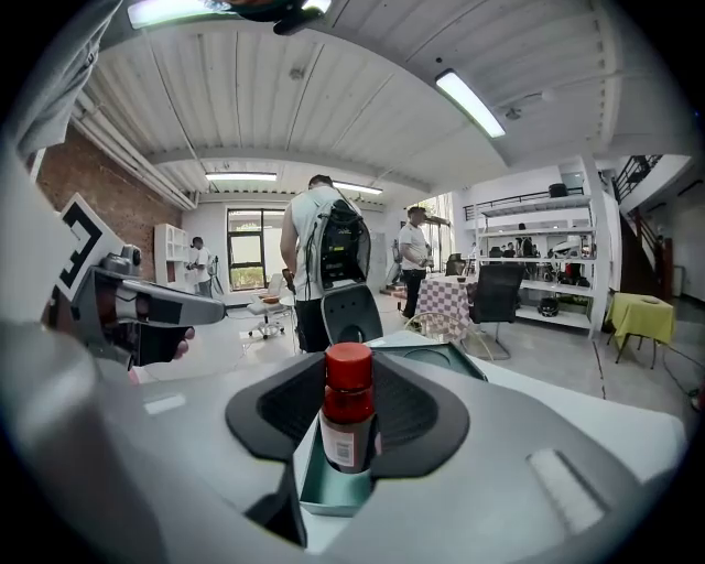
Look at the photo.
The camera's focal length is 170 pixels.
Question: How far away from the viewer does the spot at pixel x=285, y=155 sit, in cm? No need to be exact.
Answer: Approximately 235 cm.

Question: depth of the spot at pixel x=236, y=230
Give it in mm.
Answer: Maybe 4165 mm.

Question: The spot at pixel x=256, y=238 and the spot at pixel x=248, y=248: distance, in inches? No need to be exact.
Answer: approx 14 in

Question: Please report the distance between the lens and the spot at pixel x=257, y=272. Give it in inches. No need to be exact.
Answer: It's 182 in away.

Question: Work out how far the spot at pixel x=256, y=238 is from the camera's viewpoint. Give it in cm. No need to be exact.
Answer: Depth: 447 cm.

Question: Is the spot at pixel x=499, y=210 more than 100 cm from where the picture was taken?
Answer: Yes

